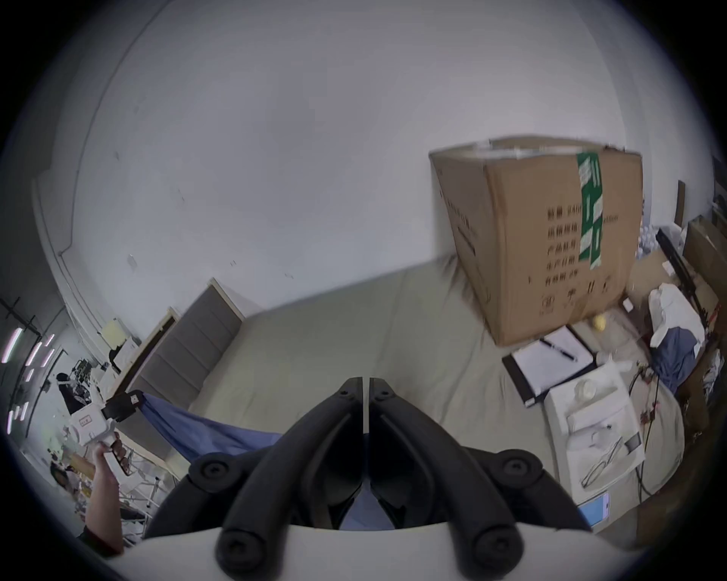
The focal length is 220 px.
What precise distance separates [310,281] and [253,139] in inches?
33.22

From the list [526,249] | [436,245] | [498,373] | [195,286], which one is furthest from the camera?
[195,286]

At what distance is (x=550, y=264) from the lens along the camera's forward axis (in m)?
0.371

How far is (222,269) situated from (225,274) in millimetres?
38

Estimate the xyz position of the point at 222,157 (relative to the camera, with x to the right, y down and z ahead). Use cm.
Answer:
(-73.9, -69.9, 83.1)

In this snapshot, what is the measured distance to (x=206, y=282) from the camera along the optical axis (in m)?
1.353

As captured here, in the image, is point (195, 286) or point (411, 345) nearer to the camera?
point (411, 345)

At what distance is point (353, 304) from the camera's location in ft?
3.385

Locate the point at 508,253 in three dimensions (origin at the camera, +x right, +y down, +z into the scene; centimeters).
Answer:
(30.4, -7.9, 38.1)

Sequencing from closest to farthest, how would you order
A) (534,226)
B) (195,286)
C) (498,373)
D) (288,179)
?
(534,226)
(498,373)
(288,179)
(195,286)

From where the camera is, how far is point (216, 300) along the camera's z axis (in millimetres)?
1276

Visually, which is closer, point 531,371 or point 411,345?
point 531,371

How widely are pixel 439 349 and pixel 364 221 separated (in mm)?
676

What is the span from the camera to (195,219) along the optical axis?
3.450 feet

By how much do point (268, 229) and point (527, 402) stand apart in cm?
129.6

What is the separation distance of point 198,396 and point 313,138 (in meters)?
1.477

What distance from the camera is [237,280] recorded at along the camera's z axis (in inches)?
51.50

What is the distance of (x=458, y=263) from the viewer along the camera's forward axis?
3.119 feet

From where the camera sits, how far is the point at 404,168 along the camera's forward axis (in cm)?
83.1

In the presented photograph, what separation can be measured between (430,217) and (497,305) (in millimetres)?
600

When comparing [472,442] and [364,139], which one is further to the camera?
[364,139]

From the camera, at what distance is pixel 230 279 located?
1.310 m

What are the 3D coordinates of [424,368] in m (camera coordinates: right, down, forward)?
(0.185, 0.234, 0.605)
